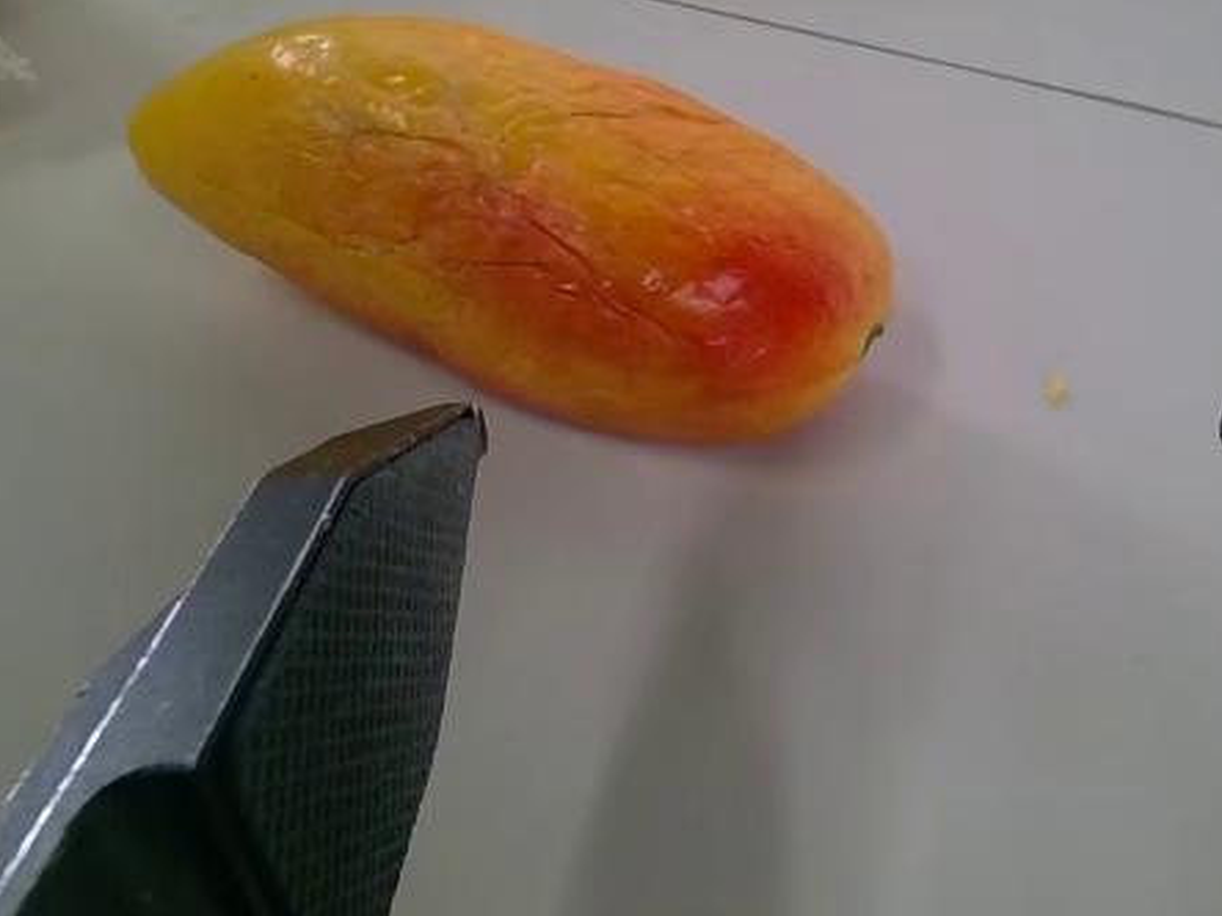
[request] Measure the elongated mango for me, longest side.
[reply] 105 millimetres
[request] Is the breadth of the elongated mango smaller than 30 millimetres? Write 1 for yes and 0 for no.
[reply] 0
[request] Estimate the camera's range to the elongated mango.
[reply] 141 millimetres
